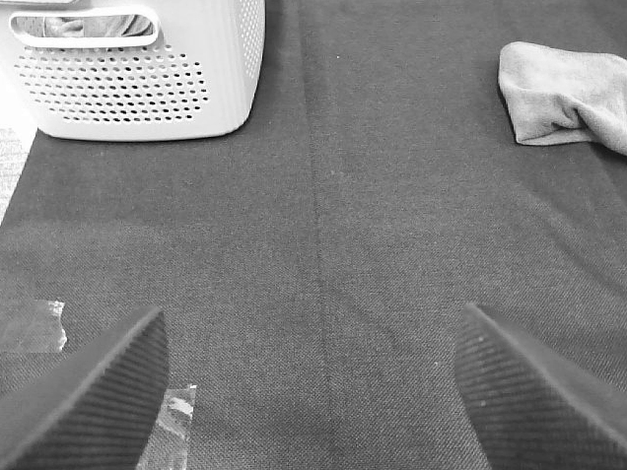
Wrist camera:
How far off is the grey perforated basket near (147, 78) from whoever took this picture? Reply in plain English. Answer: It's roughly 42.6 centimeters from the lens.
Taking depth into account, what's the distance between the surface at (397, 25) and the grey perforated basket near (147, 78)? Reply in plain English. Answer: It comes to 27.9 centimeters.
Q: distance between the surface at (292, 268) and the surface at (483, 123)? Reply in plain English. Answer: Roughly 21.9 centimeters.
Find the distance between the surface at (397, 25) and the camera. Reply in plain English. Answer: Approximately 59.4 centimeters.
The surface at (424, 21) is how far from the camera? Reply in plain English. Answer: I'd say 60.1 centimeters.
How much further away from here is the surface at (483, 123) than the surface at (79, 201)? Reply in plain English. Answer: My estimate is 6.9 centimeters.
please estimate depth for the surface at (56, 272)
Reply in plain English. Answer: Approximately 39.0 centimeters.
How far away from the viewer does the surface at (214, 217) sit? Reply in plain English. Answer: Depth: 42.5 centimeters.
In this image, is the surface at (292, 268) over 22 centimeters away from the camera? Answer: yes
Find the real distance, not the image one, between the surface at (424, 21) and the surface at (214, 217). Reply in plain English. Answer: Approximately 32.2 centimeters.
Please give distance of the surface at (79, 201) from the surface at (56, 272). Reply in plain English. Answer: My estimate is 6.3 centimeters.
